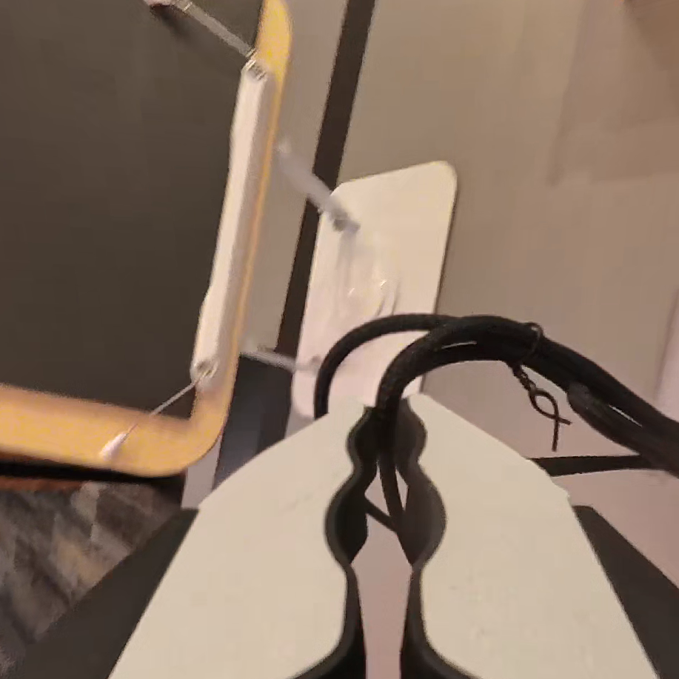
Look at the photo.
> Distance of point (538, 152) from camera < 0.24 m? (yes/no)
no
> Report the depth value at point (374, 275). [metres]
0.549 m
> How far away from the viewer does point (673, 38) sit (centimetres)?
40.3 cm
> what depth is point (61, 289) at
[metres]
0.426 m
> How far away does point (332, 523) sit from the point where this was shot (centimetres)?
8.8 cm
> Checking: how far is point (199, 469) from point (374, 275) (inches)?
13.5 in
